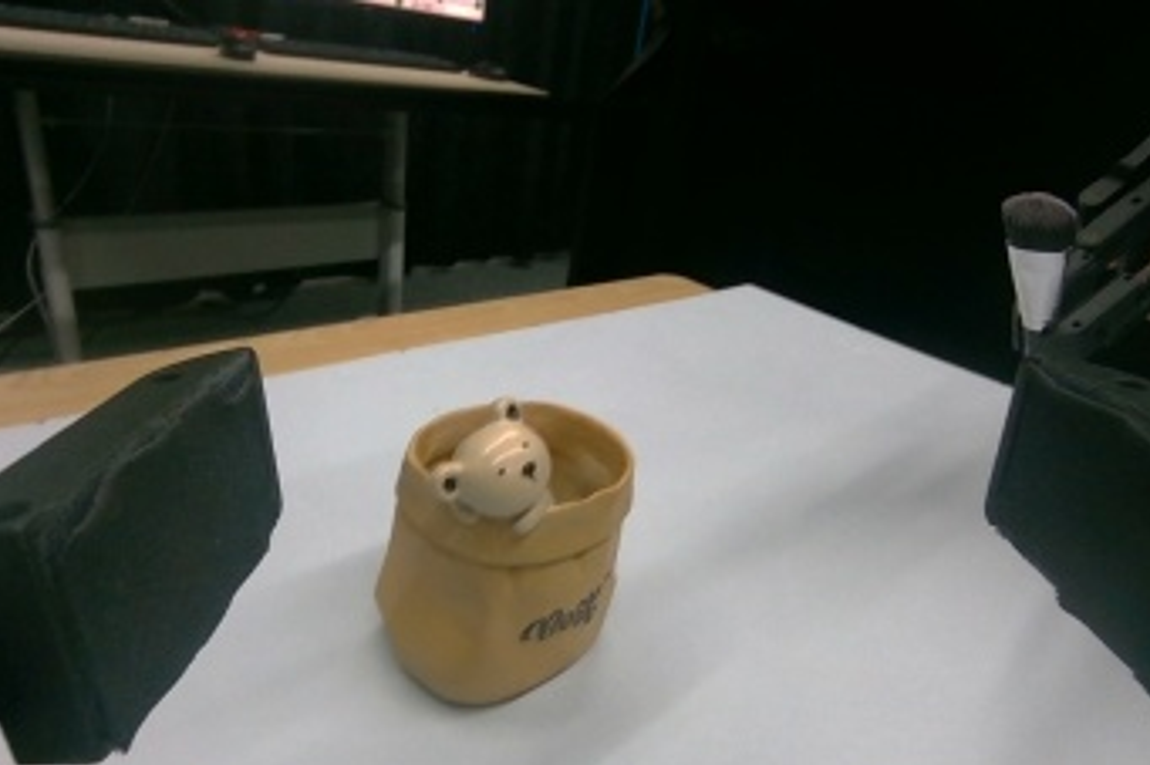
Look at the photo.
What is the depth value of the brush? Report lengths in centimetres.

24.1 centimetres

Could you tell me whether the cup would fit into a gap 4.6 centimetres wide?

no

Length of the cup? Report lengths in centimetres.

10.8 centimetres

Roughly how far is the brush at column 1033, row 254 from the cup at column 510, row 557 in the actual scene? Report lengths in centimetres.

19.7 centimetres

